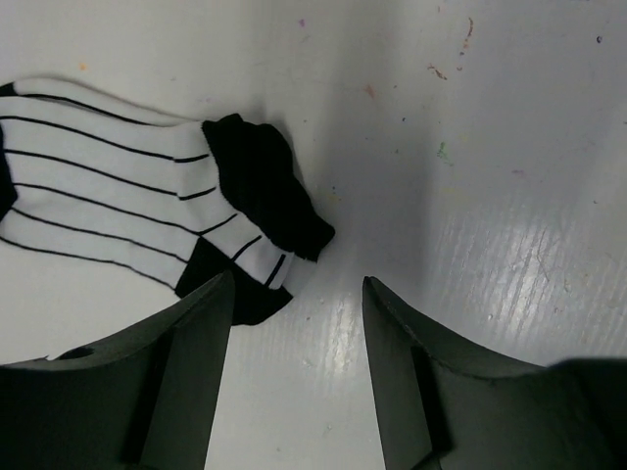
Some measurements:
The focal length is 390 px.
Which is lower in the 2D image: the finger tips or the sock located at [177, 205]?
the finger tips

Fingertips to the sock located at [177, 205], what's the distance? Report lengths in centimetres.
7.6 cm

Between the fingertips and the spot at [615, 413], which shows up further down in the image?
the spot at [615, 413]

